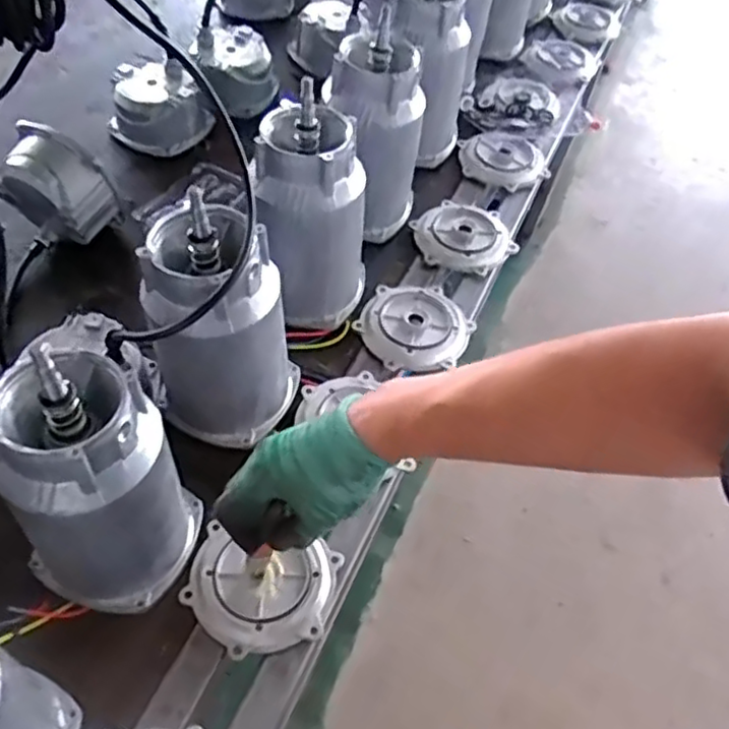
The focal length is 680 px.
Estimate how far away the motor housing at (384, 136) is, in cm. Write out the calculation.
Edge pixels: (348, 34), (403, 225)
Physical size: about 24.4 cm
Apparent size = sqrt((403 - 348)^2 + (225 - 34)^2) = 199 px
Distance from the camera = focal length * physical size / apparent size = 680 * 24.4 / 199 = 83.4 cm
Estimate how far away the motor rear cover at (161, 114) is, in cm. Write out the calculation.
Edge pixels: (109, 122), (215, 122)
Physical size: about 15.1 cm
Apparent size = 215 - 109 = 106 px
Distance from the camera = focal length * physical size / apparent size = 680 * 15.1 / 106 = 96.9 cm
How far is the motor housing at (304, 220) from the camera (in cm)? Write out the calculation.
Edge pixels: (309, 77), (309, 331)
Physical size: about 27.2 cm
Apparent size = 331 - 77 = 254 px
Distance from the camera = focal length * physical size / apparent size = 680 * 27.2 / 254 = 72.8 cm
